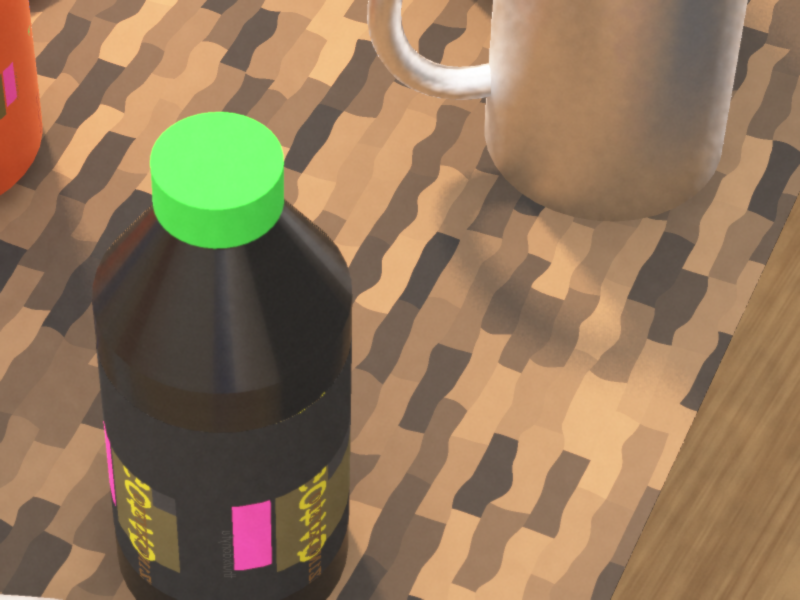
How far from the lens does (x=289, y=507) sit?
25.69 inches

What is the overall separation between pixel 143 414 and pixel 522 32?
18.6 cm

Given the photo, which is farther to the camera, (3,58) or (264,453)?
(3,58)

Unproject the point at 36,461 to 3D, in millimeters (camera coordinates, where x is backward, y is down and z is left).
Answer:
(-726, 44, 100)

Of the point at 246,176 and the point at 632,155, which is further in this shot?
the point at 632,155

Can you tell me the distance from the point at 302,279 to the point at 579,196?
18.7 cm

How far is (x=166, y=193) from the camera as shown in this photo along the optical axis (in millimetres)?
589

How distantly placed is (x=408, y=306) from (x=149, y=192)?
88 millimetres

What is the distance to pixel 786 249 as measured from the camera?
1.743 meters

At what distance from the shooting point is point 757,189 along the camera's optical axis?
798mm

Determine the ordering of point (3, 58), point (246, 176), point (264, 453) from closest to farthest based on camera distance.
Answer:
point (246, 176), point (264, 453), point (3, 58)

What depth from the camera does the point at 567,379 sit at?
74.9cm

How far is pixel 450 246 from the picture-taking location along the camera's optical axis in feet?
2.559

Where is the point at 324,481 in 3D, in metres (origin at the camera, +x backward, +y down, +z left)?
(-0.657, 0.045, 0.019)

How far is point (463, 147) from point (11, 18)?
0.482 feet

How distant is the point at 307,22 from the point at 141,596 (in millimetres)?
224

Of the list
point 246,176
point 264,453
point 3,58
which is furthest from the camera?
point 3,58

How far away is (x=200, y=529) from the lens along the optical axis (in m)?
0.652

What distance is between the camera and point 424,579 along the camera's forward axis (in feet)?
2.310

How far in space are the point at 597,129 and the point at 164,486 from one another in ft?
0.614

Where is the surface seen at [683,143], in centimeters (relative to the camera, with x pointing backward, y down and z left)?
(-77.0, -4.5, -8.2)

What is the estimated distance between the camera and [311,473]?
0.649 metres

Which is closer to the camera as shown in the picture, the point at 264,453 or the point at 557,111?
the point at 264,453
